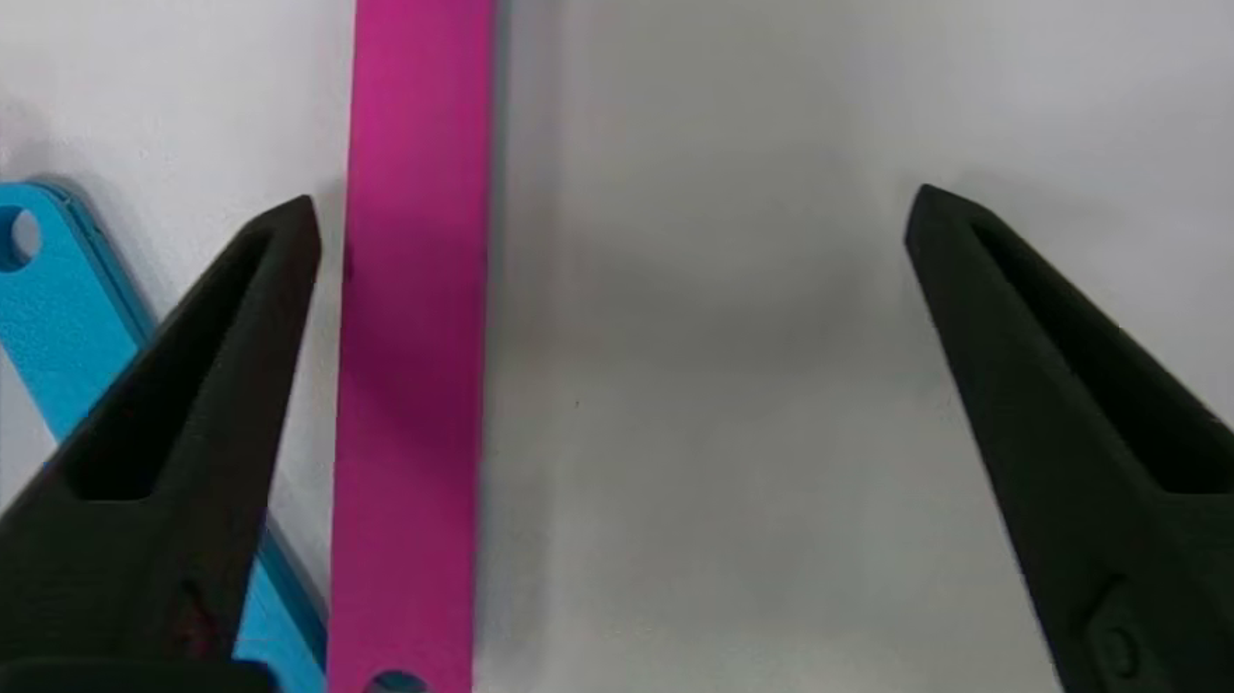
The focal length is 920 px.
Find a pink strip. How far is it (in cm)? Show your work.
Location: (420, 100)
Endpoints: (344, 287), (485, 292)
Apparent span = sqrt((485 - 344)^2 + (292 - 287)^2) = 141 px
Actual span: about 2.0 cm
Depth = focal length * actual span / apparent span = 920 * 2.0 / 141 = 13.0 cm
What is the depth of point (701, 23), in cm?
14.1
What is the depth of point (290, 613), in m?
0.128
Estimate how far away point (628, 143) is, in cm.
14.0
